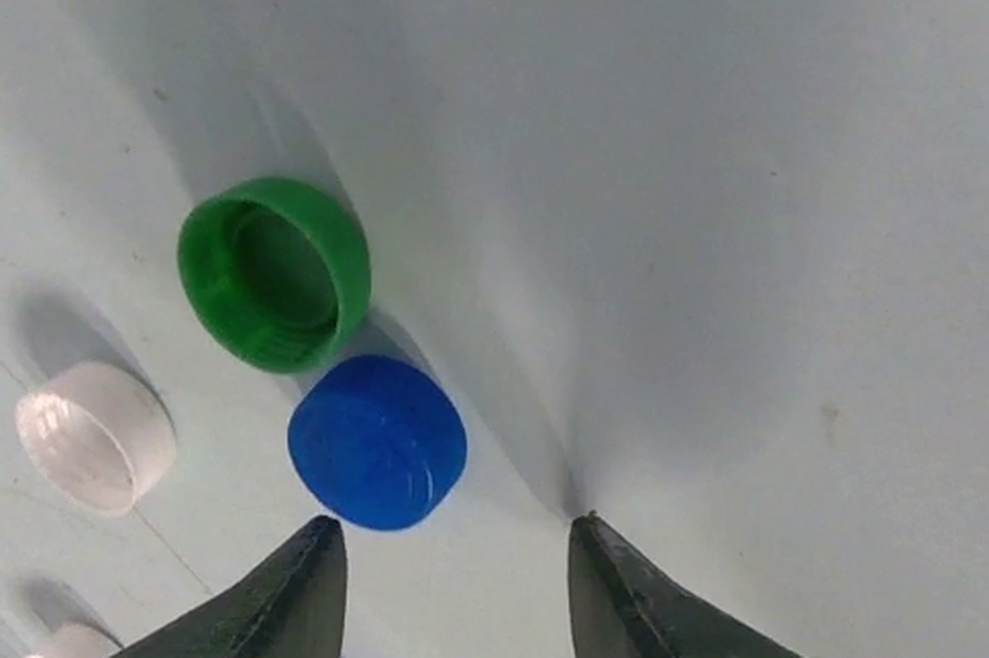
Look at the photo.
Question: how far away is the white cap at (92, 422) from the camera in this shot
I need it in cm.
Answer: Maybe 19 centimeters.

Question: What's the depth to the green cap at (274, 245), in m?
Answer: I'd estimate 0.14 meters.

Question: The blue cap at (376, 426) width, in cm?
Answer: Looks like 3 centimeters.

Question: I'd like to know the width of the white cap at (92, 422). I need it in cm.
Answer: 3 centimeters

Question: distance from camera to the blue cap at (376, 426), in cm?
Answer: The depth is 14 centimeters.

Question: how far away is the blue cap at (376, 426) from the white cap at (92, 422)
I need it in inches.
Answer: roughly 3 inches

